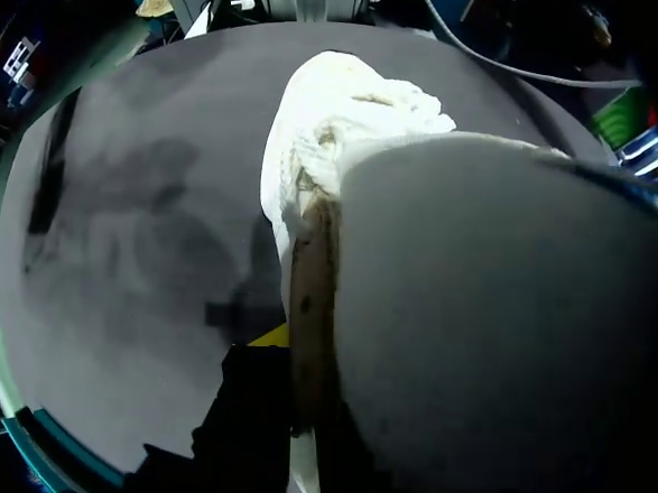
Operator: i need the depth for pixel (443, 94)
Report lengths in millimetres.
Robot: 191
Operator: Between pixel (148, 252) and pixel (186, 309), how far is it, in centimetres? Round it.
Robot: 6
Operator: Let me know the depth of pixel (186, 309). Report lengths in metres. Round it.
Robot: 0.15
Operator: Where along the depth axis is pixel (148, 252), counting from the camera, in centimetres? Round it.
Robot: 15
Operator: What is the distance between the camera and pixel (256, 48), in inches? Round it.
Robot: 7
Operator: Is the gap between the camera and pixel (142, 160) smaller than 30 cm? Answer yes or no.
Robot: Yes.
